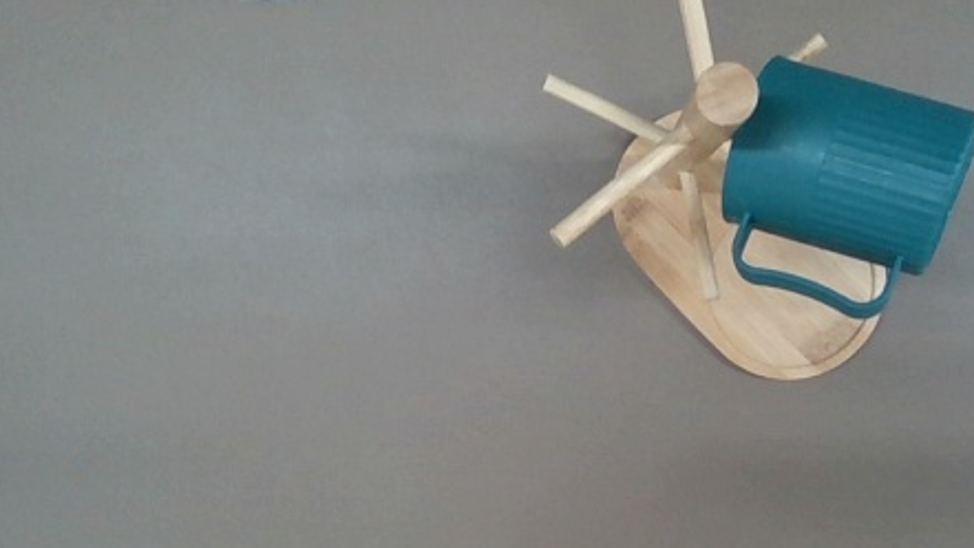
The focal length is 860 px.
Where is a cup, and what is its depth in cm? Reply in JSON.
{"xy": [844, 164], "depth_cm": 36.6}
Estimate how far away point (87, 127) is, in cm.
61.7
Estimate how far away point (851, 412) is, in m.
0.63
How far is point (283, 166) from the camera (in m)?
0.62
